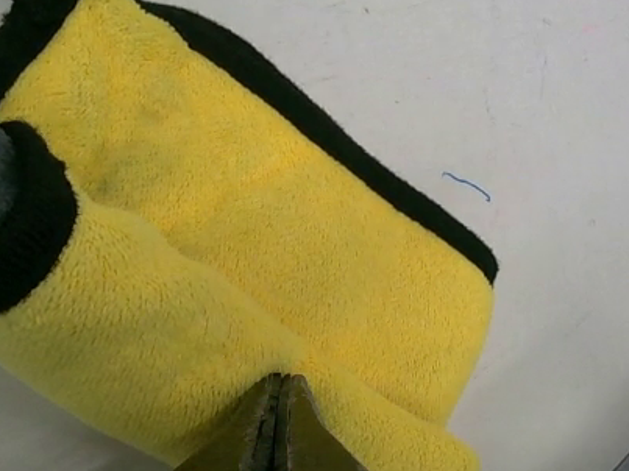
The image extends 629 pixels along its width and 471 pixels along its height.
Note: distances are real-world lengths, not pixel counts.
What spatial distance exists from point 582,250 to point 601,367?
49mm

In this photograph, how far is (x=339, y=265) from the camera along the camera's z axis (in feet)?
0.535

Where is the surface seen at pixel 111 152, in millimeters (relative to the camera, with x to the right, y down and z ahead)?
(-45, -18, 137)

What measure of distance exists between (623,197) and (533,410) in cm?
10.7

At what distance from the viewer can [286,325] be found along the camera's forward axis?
6.05 inches

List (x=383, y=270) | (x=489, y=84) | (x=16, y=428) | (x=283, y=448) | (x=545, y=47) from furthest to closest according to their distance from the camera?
(x=545, y=47) > (x=489, y=84) > (x=383, y=270) > (x=16, y=428) > (x=283, y=448)

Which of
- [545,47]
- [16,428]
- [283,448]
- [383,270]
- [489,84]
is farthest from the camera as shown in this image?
[545,47]

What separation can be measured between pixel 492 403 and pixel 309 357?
9.3 centimetres

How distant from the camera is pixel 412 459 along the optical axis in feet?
0.497

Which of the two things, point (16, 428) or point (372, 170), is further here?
point (372, 170)

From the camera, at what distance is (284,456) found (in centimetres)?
9.2

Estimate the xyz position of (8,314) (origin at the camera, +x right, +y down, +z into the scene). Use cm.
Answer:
(-5.3, 1.4, 10.3)

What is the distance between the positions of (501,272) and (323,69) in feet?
0.312

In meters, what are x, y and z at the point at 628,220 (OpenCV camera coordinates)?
(0.136, -0.006, 0.263)

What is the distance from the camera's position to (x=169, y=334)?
0.121m

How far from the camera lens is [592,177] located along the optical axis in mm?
253

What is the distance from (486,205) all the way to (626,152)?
0.096 m

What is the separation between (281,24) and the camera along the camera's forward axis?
7.07 inches

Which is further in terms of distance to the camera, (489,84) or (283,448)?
(489,84)

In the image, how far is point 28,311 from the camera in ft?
0.343

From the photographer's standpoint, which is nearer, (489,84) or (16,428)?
(16,428)

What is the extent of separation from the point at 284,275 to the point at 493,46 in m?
0.131

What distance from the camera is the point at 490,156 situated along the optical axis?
221mm
